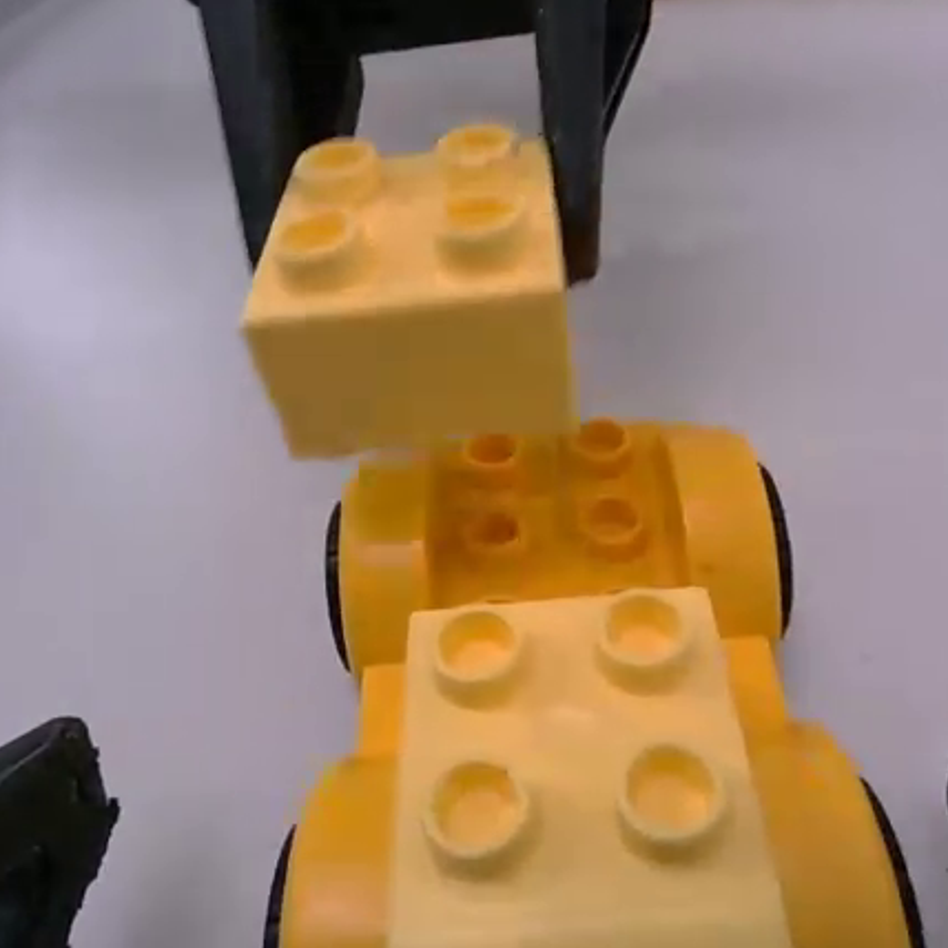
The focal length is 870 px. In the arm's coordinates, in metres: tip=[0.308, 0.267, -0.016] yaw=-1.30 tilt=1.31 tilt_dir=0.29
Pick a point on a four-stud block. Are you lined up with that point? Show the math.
Four-stud block: pixel (413, 324)
Spot straight below the gripper: (527, 762)
Error right in the image ≈ -0.009 m
Error up in the image ≈ 0.024 m
Image right, in the arm's axes = (cos(yaw), sin(yaw)) = (cos(-1.30), sin(-1.30)) = (0.267, -0.964)
Image up, in the arm's axes = (-sin(yaw), cos(yaw)) = (0.964, 0.267)
Move = error right × image right + error up × image up = -0.009 × (0.267, -0.964) + 0.024 × (0.964, 0.267) = (0.021, 0.015) m
Goal = tip + move = (0.308, 0.267) + (0.021, 0.015) = (0.329, 0.282) m
Length of the move = √(0.021² + 0.015²) = 0.026 m
Lined up (within 0.02 m)? 0.026 ≥ 0.02, so no
